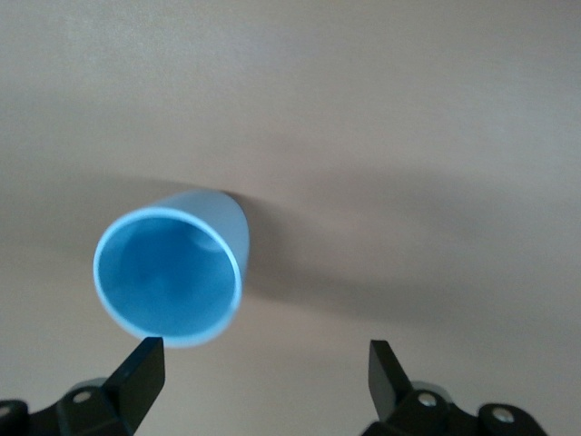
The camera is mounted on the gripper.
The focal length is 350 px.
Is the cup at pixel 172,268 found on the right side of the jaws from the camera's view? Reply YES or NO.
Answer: NO
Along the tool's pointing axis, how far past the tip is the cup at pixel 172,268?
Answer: 0.093 m
